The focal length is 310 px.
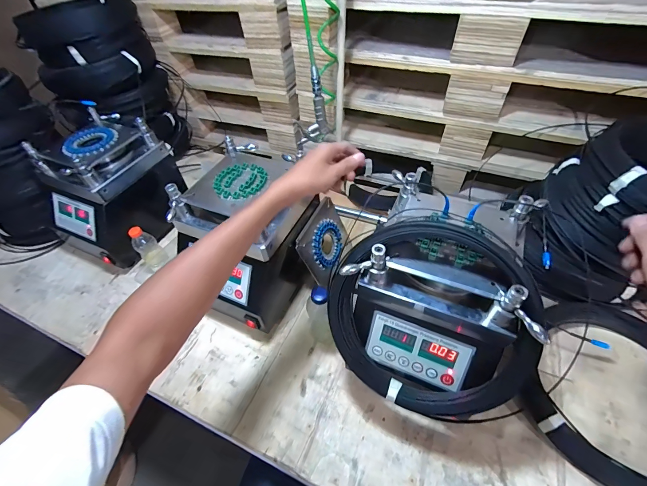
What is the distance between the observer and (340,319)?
48.6 cm

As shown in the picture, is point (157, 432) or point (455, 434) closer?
point (455, 434)

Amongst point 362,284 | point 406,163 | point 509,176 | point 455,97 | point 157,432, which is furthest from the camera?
point 157,432

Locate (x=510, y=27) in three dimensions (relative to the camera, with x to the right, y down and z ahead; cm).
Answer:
(40.7, -46.8, 66.8)

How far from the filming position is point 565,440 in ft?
1.640

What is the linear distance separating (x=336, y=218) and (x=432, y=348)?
1.291 ft

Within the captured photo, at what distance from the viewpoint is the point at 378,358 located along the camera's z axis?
1.674 ft

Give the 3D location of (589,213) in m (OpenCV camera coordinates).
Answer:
(0.499, -0.056, 0.575)

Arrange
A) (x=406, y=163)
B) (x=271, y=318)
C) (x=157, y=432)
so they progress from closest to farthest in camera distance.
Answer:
(x=271, y=318) < (x=406, y=163) < (x=157, y=432)

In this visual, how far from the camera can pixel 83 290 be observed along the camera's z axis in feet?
2.605

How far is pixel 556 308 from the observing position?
0.637 metres

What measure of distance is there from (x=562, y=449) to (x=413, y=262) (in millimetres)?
405

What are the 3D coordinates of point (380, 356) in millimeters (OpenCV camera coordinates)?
(94, 188, 508)

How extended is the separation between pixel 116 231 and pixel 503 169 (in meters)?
1.065

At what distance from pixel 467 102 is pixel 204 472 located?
166.0 cm

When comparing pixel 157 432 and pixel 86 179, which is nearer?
pixel 86 179

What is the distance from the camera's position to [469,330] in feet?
1.644

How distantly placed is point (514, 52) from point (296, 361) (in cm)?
84.0

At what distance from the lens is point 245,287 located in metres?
0.591

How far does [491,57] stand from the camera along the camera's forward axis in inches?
27.94

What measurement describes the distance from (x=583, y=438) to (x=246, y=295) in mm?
621

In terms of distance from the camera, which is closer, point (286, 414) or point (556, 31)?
point (286, 414)

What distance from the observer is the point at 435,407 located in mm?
445
